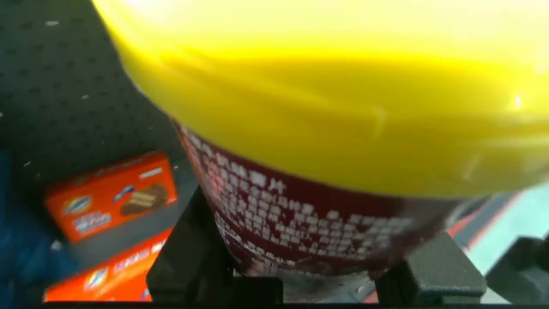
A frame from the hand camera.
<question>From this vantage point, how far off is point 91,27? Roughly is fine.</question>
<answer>That's 0.35 meters.</answer>
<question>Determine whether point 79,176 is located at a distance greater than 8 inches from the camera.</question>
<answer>yes</answer>
